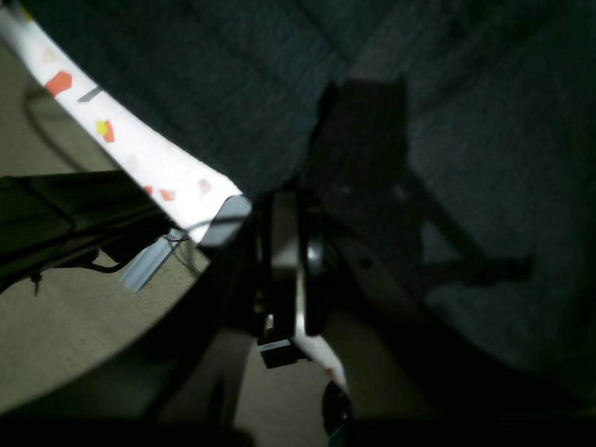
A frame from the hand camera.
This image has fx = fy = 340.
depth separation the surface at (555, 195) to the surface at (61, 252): 0.095 metres
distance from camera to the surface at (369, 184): 0.157 metres
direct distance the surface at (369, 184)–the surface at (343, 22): 0.080 metres
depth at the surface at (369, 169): 0.159 metres
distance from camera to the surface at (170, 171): 0.171 metres
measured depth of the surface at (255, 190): 0.168 metres
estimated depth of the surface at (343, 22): 0.163 metres
